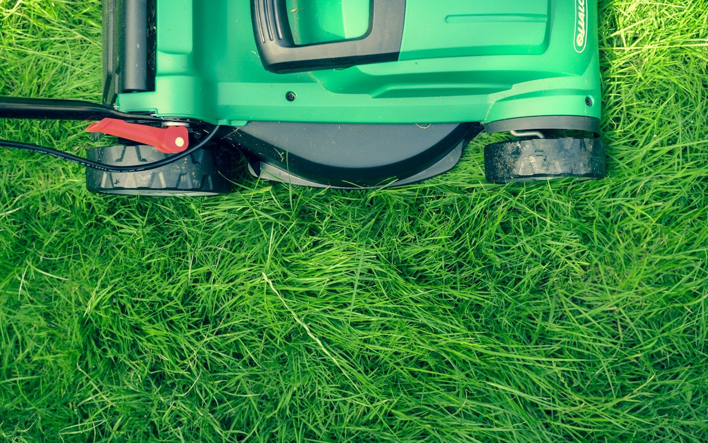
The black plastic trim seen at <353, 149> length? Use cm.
Measured end to end, the black plastic trim seen at <353, 149> is approximately 29.8 cm.
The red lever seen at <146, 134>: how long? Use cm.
The longest side of the red lever seen at <146, 134> is approximately 11.5 cm.
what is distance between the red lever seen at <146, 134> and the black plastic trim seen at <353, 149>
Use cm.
In the real scene, the red lever seen at <146, 134> and the black plastic trim seen at <353, 149> are separated by 23.7 cm, point to point.
